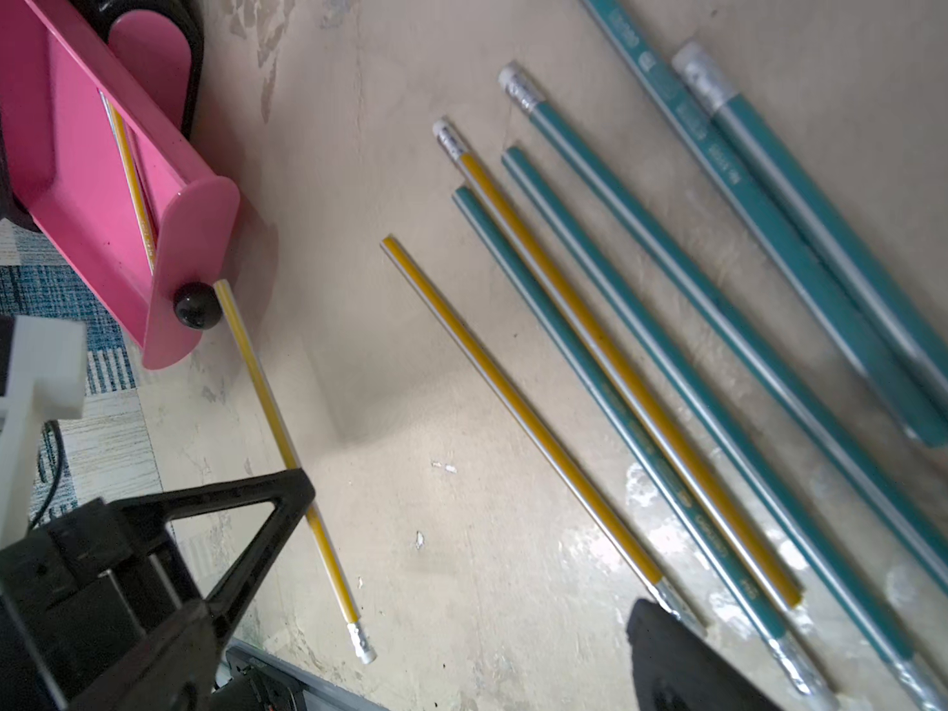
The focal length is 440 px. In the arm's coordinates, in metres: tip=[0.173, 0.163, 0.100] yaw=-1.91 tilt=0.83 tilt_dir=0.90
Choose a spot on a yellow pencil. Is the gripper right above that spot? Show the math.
Yellow pencil: at (748, 542)
Going straight down, the gripper lands at: (600, 498)
Gap right in the image ~ 0.043 m
Gap up in the image ~ 0.002 m
Image right, in the arm's axes = (cos(yaw), sin(yaw)) = (cos(-1.91), sin(-1.91)) = (-0.333, -0.943)
Image up, in the arm's axes = (-sin(yaw), cos(yaw)) = (0.943, -0.333)
Move = gap right * image right + gap up * image up = 0.043 * (-0.333, -0.943) + 0.002 * (0.943, -0.333) = (-0.012, -0.041) m
Goal = tip + move = (0.173, 0.163) + (-0.012, -0.041) = (0.161, 0.122) m
Distance to move = sqrt((-0.012)**2 + (-0.041)**2) = 0.043 m
Lined up (within 0.02 m)? 0.043 >= 0.02, so no
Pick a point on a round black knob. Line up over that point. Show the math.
Round black knob: at (197, 308)
Going straight down, the gripper lands at: (600, 498)
Gap right in the image ~ -0.259 m
Gap up in the image ~ 0.052 m
Image right, in the arm's axes = (cos(yaw), sin(yaw)) = (cos(-1.91), sin(-1.91)) = (-0.333, -0.943)
Image up, in the arm's axes = (-sin(yaw), cos(yaw)) = (0.943, -0.333)
Move = gap right * image right + gap up * image up = -0.259 * (-0.333, -0.943) + 0.052 * (0.943, -0.333) = (0.135, 0.227) m
Goal = tip + move = (0.173, 0.163) + (0.135, 0.227) = (0.308, 0.390) m
Distance to move = sqrt(0.135**2 + 0.227**2) = 0.264 m
Lined up already (within 0.02 m)? 0.264 >= 0.02, so no
